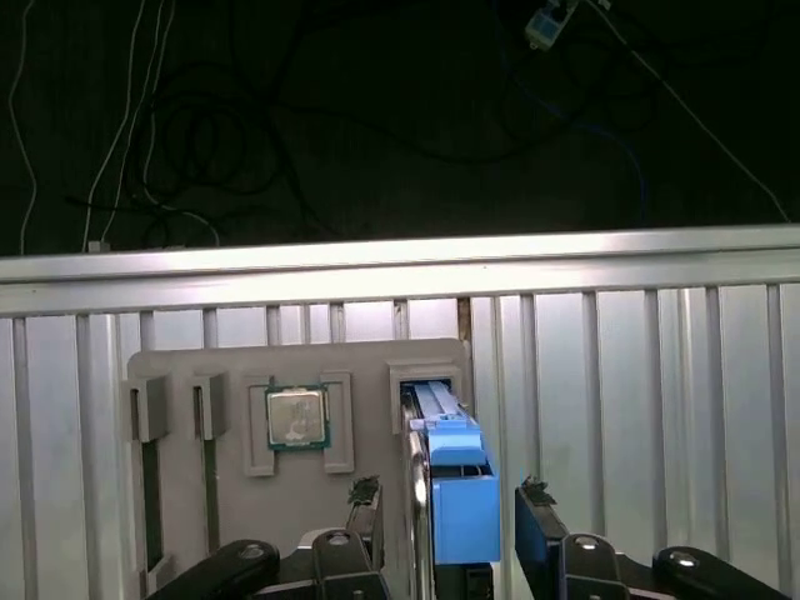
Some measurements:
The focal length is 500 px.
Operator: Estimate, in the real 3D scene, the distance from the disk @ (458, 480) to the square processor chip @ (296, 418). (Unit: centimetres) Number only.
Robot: 15.9
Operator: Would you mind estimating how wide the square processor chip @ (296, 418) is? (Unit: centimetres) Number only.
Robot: 3.6
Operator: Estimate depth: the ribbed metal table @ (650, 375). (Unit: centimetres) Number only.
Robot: 31.4
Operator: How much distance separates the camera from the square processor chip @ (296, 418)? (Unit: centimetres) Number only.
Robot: 29.0
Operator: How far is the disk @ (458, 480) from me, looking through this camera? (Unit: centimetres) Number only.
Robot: 15.2
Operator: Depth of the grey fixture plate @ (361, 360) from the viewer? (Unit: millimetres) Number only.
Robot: 303
